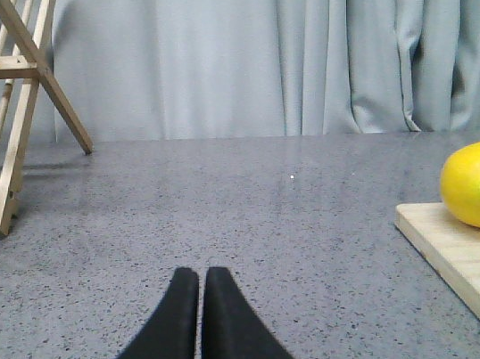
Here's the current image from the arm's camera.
> What lateral correction lines the TCP up with the lemon seen at column 464, row 171? Reply in plain English.
With respect to the gripper tips, the lateral displacement of the lemon seen at column 464, row 171 is 18.8 cm to the right.
> Tell me the distance from the viewpoint to the lemon seen at column 464, row 171. Reply in plain English.
From the lens, the lemon seen at column 464, row 171 is about 31.3 cm away.
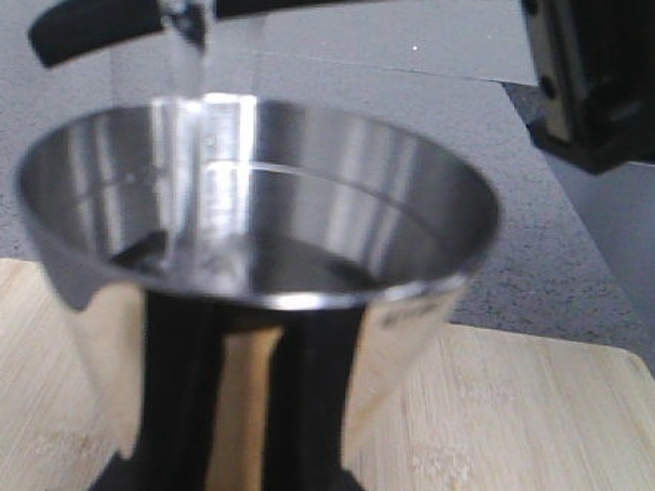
> Tell me the distance from the viewpoint to the jigger seen at column 252, row 303. Reply in plain English.
From the lens, the jigger seen at column 252, row 303 is about 5.3 cm away.
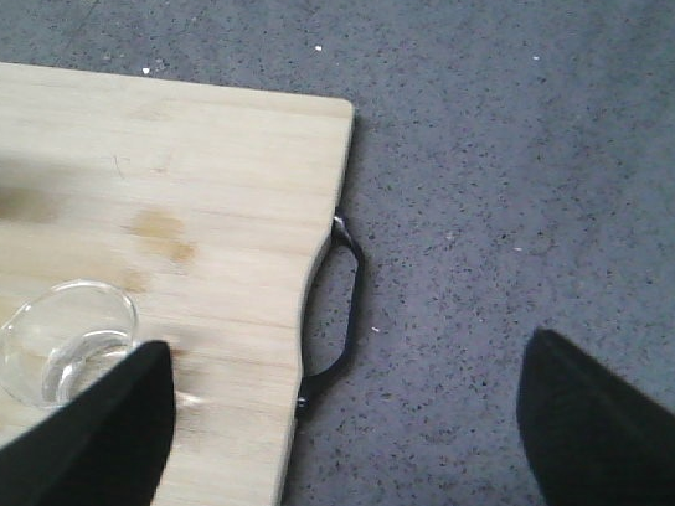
> Tell me the distance from the viewpoint to the black loop handle seen at column 314, row 385. Reply in plain English.
From the lens, the black loop handle seen at column 314, row 385 is about 27.7 cm away.
